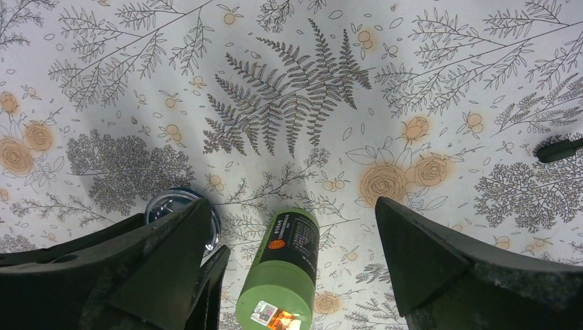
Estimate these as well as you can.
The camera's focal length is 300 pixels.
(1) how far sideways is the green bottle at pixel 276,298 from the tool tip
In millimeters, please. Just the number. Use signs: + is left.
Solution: +10
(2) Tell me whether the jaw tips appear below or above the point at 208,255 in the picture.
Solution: above
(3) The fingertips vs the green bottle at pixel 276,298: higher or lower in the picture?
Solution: higher
